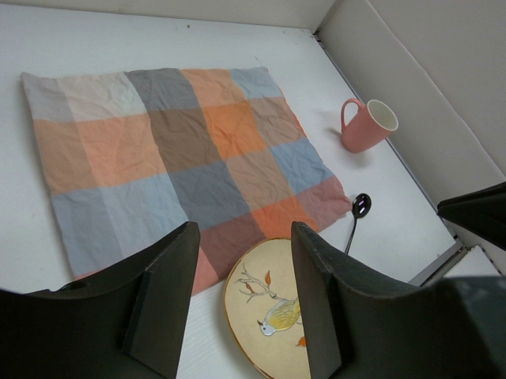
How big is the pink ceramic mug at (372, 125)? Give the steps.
Real span ≈ 11.6 cm
Edge pixels: (341, 125), (398, 125)
Span in pixels = 398 - 341 = 57 px
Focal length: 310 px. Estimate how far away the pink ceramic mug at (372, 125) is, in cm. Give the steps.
Depth = focal length · real span / span in pixels = 310 · 11.6 / 57 = 63.1 cm
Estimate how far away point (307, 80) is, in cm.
76.0
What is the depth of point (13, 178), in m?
0.373
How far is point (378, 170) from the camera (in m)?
0.715
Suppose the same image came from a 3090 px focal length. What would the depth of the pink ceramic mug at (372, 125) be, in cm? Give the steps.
Depth = focal length · real span / span in pixels = 3090 · 11.6 / 57 = 628.8 cm
